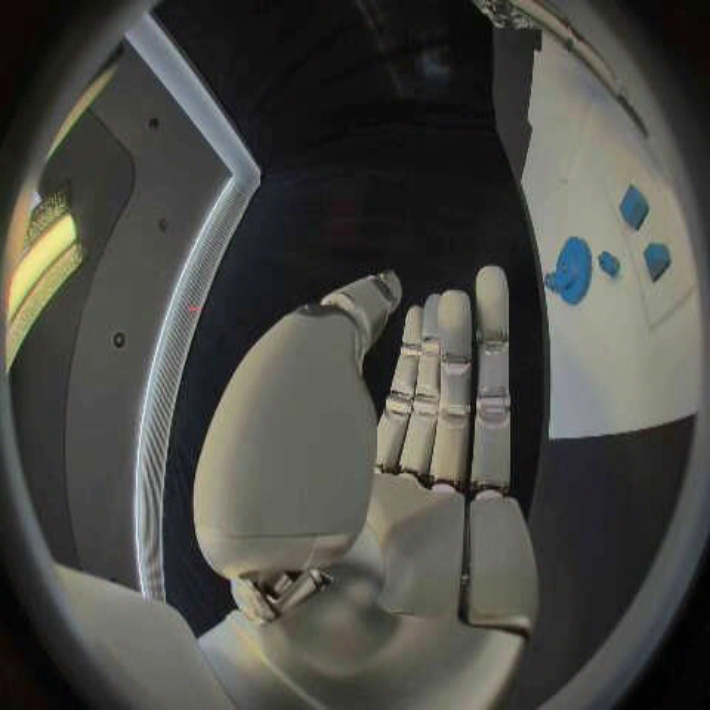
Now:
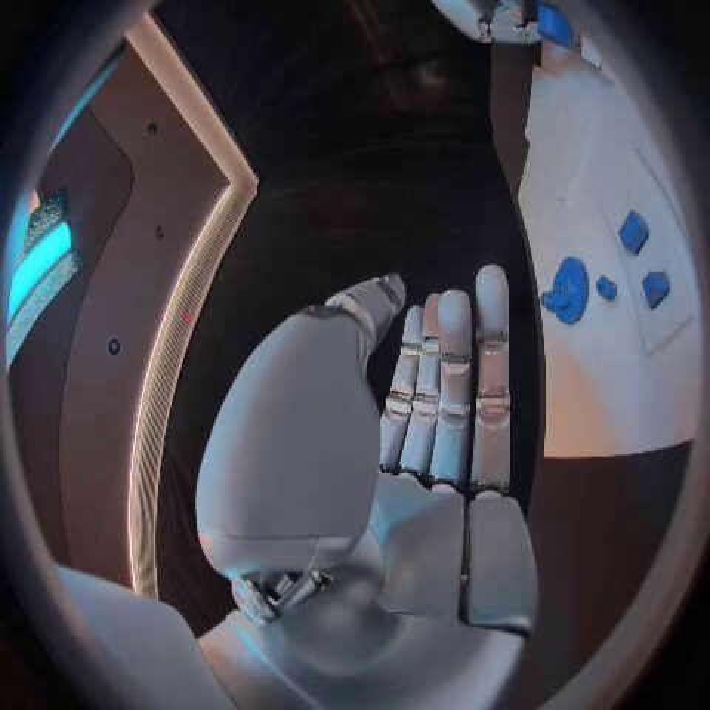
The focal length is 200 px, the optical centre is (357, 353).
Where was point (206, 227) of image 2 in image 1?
[208, 220]
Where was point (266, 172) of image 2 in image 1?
[269, 163]
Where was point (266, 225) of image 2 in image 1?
[269, 217]
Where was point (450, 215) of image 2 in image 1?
[453, 202]
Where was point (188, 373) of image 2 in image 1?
[192, 366]
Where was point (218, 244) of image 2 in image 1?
[220, 238]
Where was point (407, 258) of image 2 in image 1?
[410, 245]
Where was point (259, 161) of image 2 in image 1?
[261, 153]
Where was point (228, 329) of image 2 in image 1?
[232, 321]
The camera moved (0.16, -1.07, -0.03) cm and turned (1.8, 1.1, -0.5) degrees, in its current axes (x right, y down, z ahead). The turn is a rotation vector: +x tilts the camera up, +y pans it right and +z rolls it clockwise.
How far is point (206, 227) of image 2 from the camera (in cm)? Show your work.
Same point in image 1: (208, 220)
Lens distortion: too large to triangulate
Estimated depth ≈ 113.4 cm
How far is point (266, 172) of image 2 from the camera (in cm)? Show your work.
Same point in image 1: (269, 163)
Lens distortion: too large to triangulate
Estimated depth ≈ 140.0 cm
